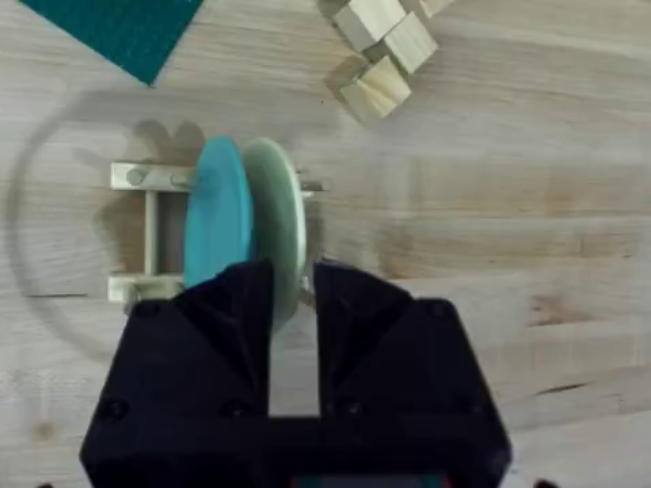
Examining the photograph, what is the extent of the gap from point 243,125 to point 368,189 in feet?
0.327

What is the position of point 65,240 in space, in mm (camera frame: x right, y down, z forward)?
(-156, -2, 288)

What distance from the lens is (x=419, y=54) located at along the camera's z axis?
1.073 ft

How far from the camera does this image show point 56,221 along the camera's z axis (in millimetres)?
285

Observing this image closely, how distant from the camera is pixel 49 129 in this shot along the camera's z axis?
0.913 feet

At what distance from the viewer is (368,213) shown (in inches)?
14.18

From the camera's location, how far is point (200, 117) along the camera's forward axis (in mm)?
309

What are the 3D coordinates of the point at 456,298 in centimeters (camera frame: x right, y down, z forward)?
(10.1, 4.3, 39.6)

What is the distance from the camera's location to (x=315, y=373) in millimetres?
358

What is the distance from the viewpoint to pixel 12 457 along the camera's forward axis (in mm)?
290

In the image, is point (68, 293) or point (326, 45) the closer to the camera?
point (68, 293)

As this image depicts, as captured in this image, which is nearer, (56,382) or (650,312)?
(56,382)

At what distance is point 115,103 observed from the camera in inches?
11.42

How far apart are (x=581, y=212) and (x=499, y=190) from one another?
0.281 feet

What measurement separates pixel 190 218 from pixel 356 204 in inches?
4.90

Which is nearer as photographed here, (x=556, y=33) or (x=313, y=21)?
(x=313, y=21)

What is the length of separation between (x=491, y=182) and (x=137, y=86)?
0.880ft

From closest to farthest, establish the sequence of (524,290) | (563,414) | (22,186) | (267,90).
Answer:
(22,186)
(267,90)
(524,290)
(563,414)

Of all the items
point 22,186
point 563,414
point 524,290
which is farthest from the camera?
point 563,414

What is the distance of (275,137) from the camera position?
1.079 ft

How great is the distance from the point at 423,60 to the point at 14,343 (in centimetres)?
31.1

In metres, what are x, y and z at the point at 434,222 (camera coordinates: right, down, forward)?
(0.082, -0.016, 0.381)

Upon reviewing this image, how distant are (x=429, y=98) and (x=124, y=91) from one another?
212 millimetres
